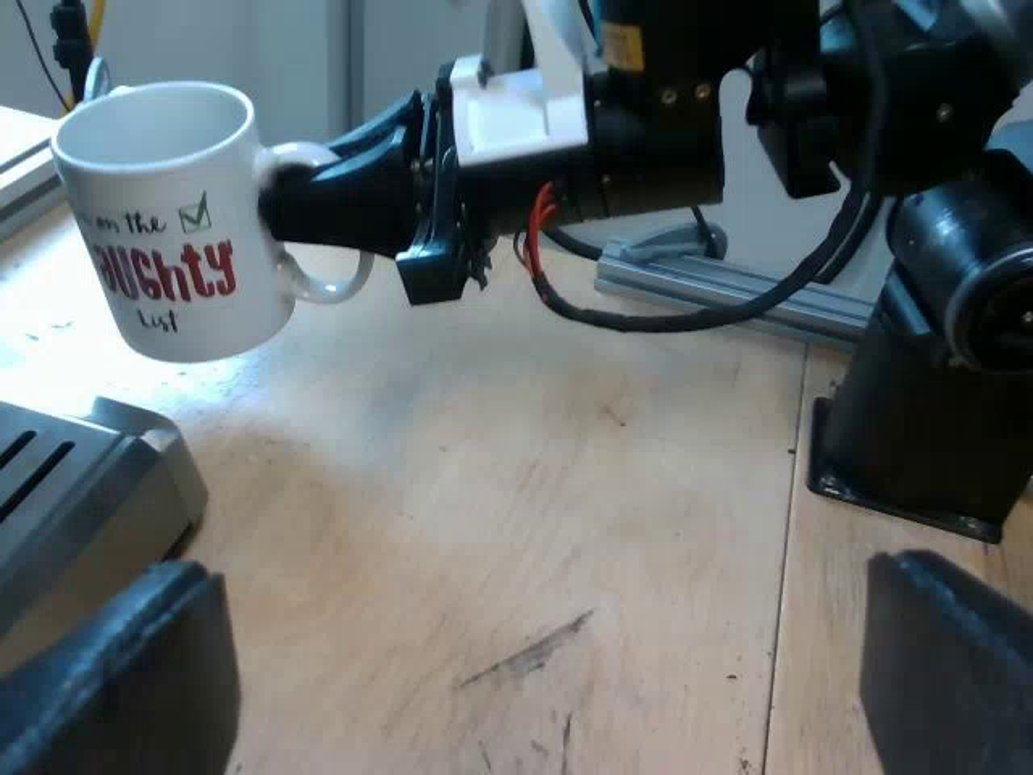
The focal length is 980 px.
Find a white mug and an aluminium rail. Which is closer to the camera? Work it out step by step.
White mug: pixel (162, 226), depth ~ 37.9 cm
Aluminium rail: pixel (725, 291), depth ~ 57.5 cm
Compare the depths: 37.9 < 57.5
Answer: white mug
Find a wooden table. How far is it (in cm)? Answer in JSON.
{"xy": [531, 501], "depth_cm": 45.1}
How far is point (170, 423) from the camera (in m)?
0.384
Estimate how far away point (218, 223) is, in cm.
38.7
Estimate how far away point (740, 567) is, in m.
0.435
